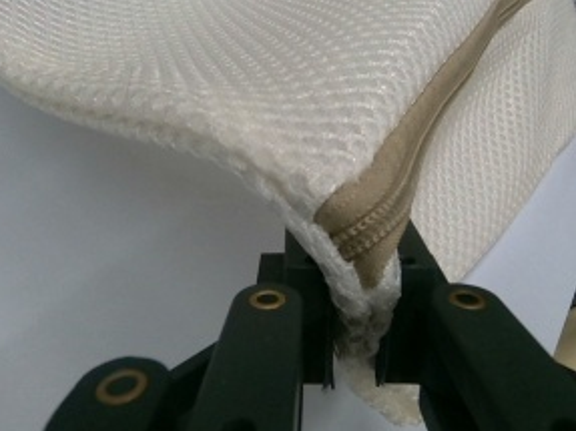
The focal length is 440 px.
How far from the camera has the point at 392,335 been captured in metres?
0.075

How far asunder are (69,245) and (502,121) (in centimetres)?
15.5

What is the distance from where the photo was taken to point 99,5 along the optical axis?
0.486 feet

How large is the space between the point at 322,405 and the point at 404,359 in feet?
0.128

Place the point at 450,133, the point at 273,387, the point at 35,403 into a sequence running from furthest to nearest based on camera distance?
the point at 450,133
the point at 35,403
the point at 273,387

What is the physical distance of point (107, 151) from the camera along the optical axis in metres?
0.129

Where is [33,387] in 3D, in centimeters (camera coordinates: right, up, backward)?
(-5.9, -4.0, -10.3)

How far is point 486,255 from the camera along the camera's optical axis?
0.508 ft

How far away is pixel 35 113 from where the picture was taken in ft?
0.453

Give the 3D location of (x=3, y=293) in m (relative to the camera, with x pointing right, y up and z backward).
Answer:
(-0.071, -0.020, -0.110)

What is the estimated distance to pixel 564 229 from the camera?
17.3 centimetres

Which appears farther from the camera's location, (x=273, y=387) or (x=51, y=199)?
(x=51, y=199)

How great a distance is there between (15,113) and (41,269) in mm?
55

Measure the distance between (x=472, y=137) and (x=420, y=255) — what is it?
0.318ft

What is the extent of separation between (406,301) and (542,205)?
133mm

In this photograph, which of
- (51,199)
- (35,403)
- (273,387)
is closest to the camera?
(273,387)

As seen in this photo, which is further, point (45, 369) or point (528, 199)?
point (528, 199)

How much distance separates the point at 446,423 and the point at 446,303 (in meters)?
0.018

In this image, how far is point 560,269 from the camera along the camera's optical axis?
0.162m

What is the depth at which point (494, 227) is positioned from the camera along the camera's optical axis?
15.1 centimetres

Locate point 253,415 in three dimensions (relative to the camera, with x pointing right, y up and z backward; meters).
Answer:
(-0.004, -0.023, -0.050)

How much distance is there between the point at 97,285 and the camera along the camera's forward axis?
0.384 feet

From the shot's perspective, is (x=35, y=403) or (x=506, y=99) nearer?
(x=35, y=403)
